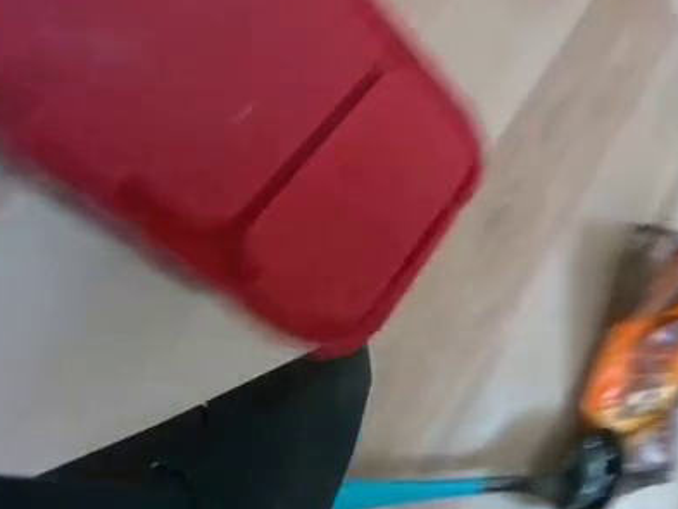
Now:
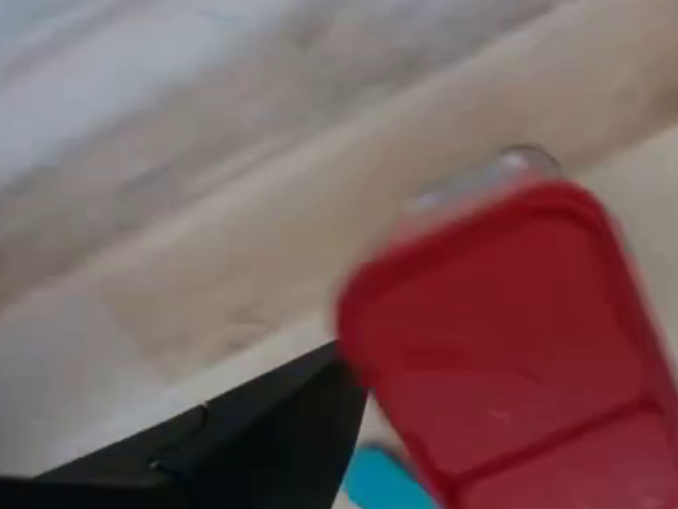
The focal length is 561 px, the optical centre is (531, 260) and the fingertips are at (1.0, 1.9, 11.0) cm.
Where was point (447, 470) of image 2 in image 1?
[219, 217]
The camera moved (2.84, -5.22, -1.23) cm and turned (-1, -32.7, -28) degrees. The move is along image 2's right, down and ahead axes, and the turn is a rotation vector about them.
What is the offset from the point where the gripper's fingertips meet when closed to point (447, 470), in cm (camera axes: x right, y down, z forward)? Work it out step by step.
Same point in image 1: (219, 217)
Lens distortion: small
With the camera's turn undone = (219, 217) rotated by (1, 32.7, 28) degrees = (606, 160)
Shift in y = 160 - 470 = -310 px
Pixels from centre = 160 - 260 = -100 px
Depth = (focal length * move down - pixels from centre * move ahead) / shift = (561 * (-5.22) - (-100) * (-1.23)) / (-310) = (-2928.42 - 123) / (-310) = -3051.42 / (-310) = 9.8 cm
Right of the camera = (x - centre x) * depth / focal length = (447 - 531) * 9.8 / 561 = -1.5 cm
Down from the camera = (y - centre y) * depth / focal length = (470 - 260) * 9.8 / 561 = 3.7 cm
Offset = (right, down, depth) - fingertips = (-1.5, 3.7, 9.8) - (1.0, 1.9, 11.0) = (-2.5, 1.8, -1.2) cm
Between the fingers? maybe
